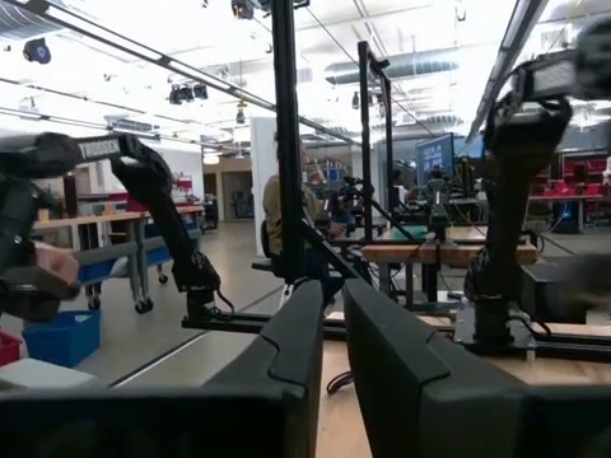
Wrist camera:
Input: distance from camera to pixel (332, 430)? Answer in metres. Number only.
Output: 0.481
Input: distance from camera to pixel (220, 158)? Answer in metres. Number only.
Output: 5.657
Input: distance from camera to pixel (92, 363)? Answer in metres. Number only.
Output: 2.883
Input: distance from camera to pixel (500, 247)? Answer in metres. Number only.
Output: 0.657
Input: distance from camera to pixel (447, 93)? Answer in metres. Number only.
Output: 5.096
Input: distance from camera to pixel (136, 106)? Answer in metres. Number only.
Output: 5.403
